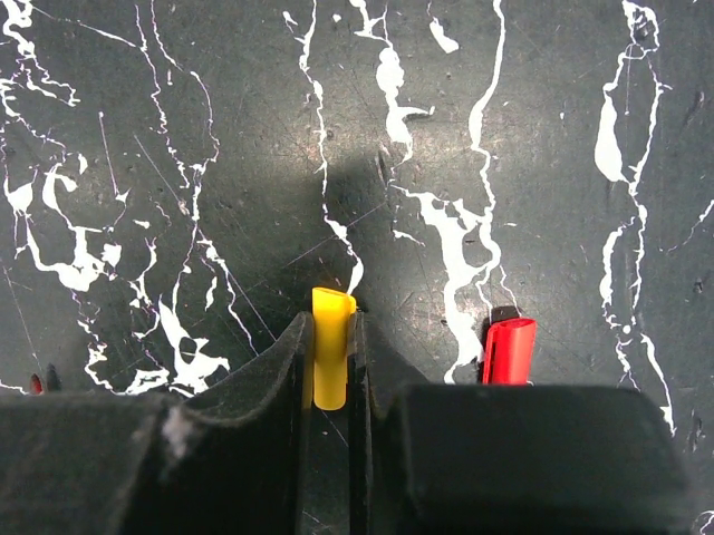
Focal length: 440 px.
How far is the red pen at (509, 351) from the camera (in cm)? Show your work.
Real size ≈ 1.5 cm
Endpoints: (485, 348), (532, 354)
Apparent size = √((532 − 485)² + (354 − 348)²) = 47 px
Depth = focal length × real size ÷ apparent size = 440 × 1.5 ÷ 47 = 14.0 cm
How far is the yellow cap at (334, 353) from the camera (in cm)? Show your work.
Real size ≈ 4.1 cm
Endpoints: (334, 291), (334, 409)
Apparent size = 409 − 291 = 118 px
Depth = focal length × real size ÷ apparent size = 440 × 4.1 ÷ 118 = 15.3 cm
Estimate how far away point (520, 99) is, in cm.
13.9
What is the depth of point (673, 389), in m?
0.16
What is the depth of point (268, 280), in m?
0.15
